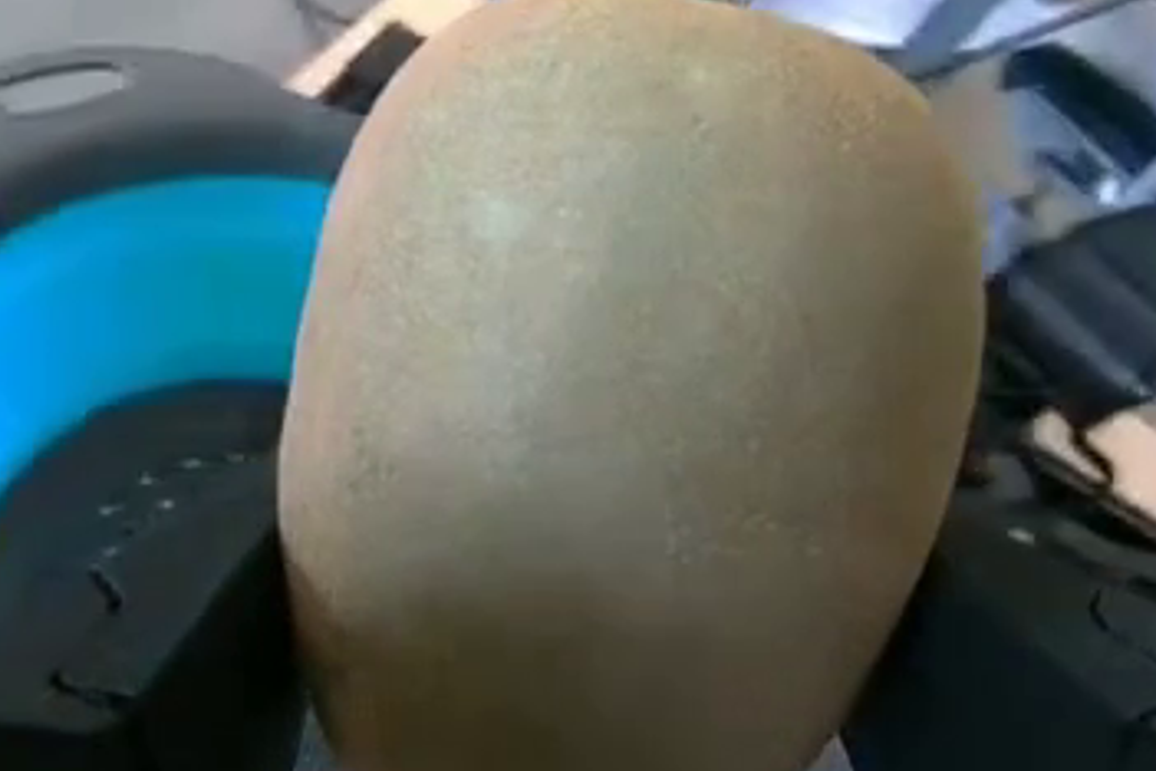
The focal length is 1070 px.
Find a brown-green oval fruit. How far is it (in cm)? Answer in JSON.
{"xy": [640, 331], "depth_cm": 6.2}
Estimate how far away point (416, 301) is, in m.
0.064
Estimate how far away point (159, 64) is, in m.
0.246
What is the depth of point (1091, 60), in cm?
184.9
